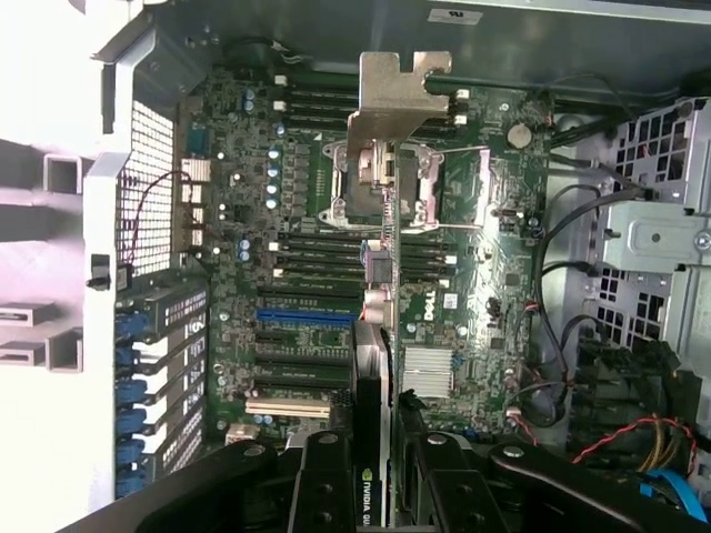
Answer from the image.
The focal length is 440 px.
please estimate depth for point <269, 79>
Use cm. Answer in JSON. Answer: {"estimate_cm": 36.1}
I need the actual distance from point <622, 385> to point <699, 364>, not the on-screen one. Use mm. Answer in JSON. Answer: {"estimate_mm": 52}
